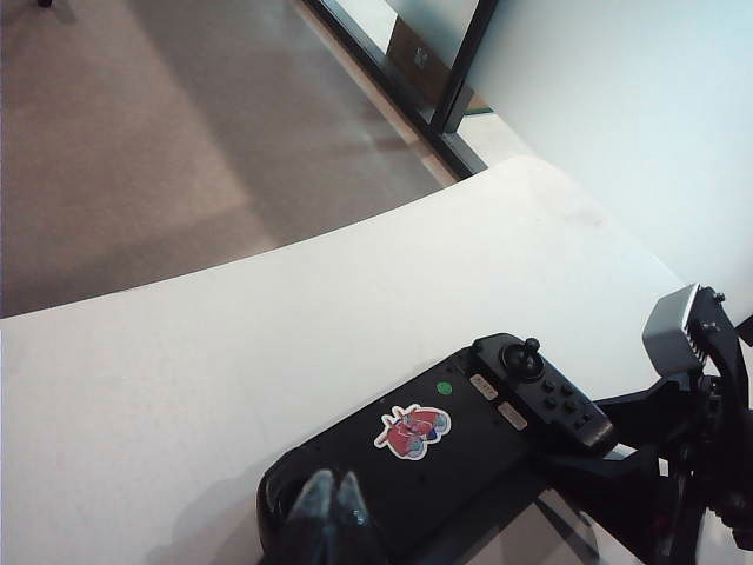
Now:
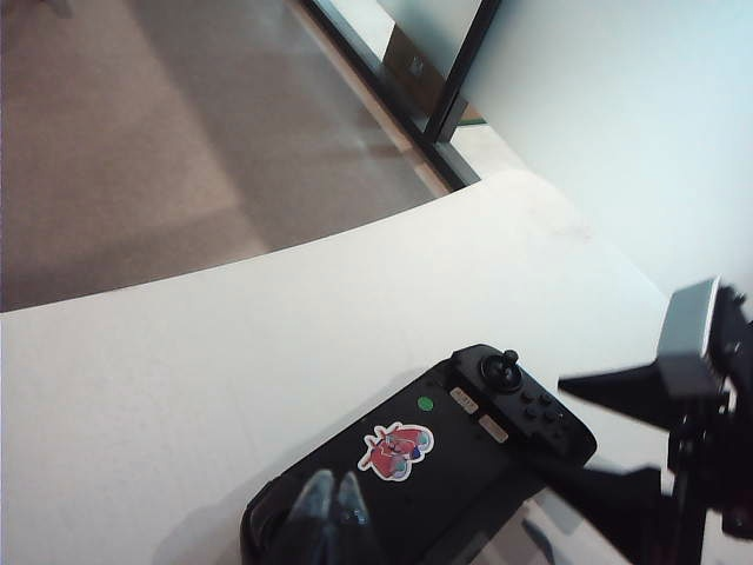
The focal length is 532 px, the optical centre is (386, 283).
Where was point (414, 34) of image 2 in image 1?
[416, 25]
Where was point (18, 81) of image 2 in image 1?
[25, 89]
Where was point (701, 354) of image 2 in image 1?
moved
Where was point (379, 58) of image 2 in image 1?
[382, 50]
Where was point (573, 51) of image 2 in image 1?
[579, 34]
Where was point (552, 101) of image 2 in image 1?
[559, 87]
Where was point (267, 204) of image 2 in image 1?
[276, 201]
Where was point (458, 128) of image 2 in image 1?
[464, 118]
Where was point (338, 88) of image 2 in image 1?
[342, 83]
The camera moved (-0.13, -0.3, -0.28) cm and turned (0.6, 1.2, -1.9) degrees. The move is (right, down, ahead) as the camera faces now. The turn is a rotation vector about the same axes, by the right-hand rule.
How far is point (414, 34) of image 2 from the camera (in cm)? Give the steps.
Match in image 1: (416, 25)
Lens distortion: small
Without the rotation = (416, 25) rotated by (-0.6, -1.2, 1.9) degrees = (413, 33)
Disparity in x = 413 − 414 = -1 px, too small to triangulate
Depth ≈ 166.9 cm
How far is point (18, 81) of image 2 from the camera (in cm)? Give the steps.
Match in image 1: (25, 89)
Lens distortion: small
Without the rotation = (25, 89) rotated by (-0.6, -1.2, 1.9) degrees = (17, 80)
Disparity in x = 17 − 18 = -1 px, too small to triangulate
Depth ≈ 135.3 cm
